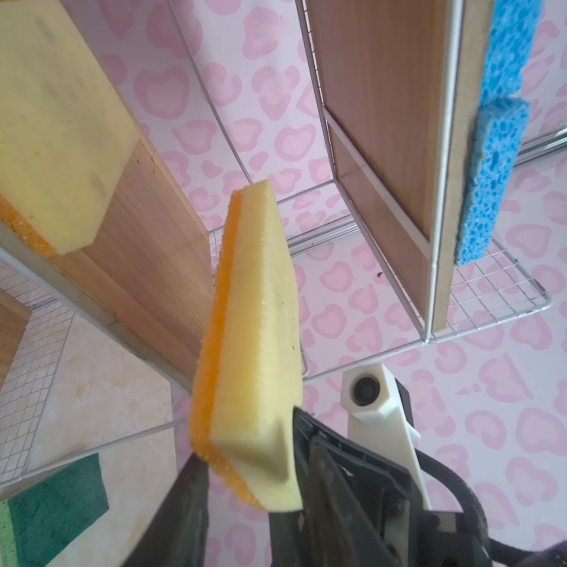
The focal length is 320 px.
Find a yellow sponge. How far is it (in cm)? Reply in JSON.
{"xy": [248, 386], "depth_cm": 8.6}
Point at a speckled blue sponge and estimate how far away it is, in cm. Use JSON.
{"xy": [503, 116], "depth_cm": 10.6}
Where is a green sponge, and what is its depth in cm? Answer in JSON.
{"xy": [46, 514], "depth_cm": 32.3}
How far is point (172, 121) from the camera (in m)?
0.461
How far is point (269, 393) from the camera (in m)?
0.090
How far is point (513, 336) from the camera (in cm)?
57.0
